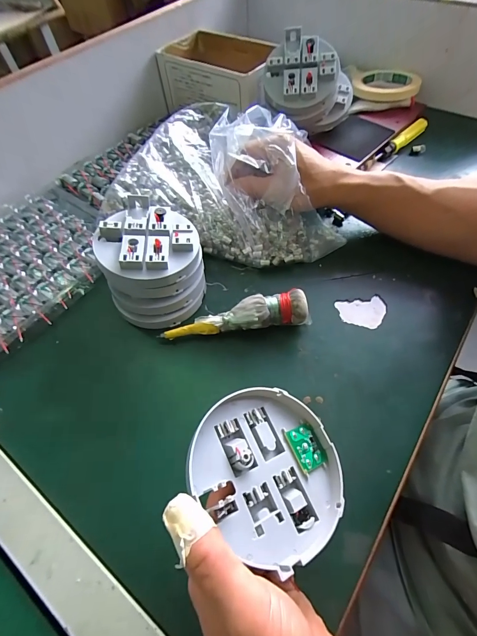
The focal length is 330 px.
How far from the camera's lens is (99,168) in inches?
19.49

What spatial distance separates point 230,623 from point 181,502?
0.186 ft

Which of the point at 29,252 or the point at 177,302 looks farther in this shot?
the point at 29,252

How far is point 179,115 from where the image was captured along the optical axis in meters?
0.485

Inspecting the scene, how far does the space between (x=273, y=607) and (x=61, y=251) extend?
403 mm

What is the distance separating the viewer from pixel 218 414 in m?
0.230

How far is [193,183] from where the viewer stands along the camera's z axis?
437 millimetres

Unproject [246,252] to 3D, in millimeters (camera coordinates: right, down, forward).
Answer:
(10, -79, 389)

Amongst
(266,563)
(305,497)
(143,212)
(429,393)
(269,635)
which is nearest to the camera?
(269,635)

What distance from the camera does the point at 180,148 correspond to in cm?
44.8

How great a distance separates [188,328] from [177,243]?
8.7cm

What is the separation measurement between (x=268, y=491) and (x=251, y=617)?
0.227 ft

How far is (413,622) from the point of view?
32.3 centimetres

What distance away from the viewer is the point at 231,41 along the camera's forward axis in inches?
21.81

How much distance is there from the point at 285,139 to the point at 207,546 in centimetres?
37.8

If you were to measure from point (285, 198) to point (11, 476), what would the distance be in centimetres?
38.3

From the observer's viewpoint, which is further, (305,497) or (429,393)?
(429,393)

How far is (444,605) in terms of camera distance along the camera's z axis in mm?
306

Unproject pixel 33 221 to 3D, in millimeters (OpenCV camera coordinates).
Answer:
(-270, -127, 429)

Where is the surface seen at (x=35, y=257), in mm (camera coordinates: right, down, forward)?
(-243, -73, 390)

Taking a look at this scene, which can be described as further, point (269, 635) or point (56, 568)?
point (56, 568)

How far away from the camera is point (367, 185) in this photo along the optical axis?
36.1cm

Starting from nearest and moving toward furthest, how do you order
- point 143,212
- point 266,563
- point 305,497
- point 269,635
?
point 269,635, point 266,563, point 305,497, point 143,212
